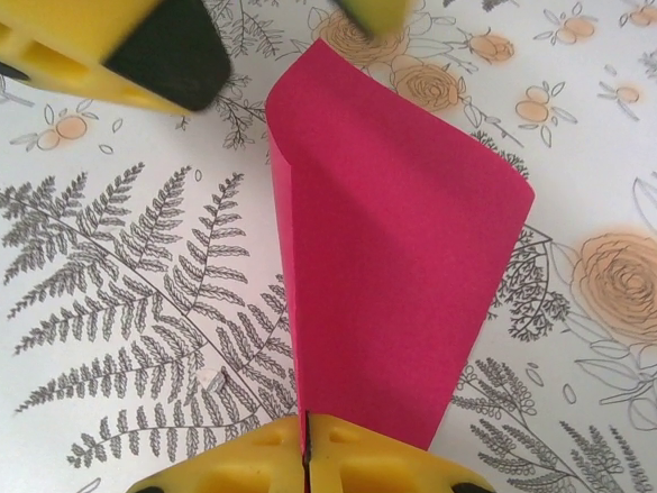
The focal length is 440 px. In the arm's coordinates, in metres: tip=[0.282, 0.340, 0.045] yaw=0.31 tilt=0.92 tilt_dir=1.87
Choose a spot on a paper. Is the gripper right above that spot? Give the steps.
Paper: at (393, 201)
Spot straight below the gripper: (305, 450)
Error right in the picture ≈ 0.032 m
Error up in the picture ≈ 0.078 m
Picture right, in the arm's axes = (cos(yaw), sin(yaw)) = (cos(0.31), sin(0.31)) = (0.952, 0.305)
Picture up, in the arm's axes = (-sin(yaw), cos(yaw)) = (-0.305, 0.952)
Move = error right * picture right + error up * picture up = 0.032 * (0.952, 0.305) + 0.078 * (-0.305, 0.952) = (0.007, 0.084) m
Goal = tip + move = (0.282, 0.340) + (0.007, 0.084) = (0.289, 0.424) m
Distance to move = sqrt(0.007^2 + 0.084^2) = 0.084 m
Lined up (within 0.02 m)? 0.084 >= 0.02, so no
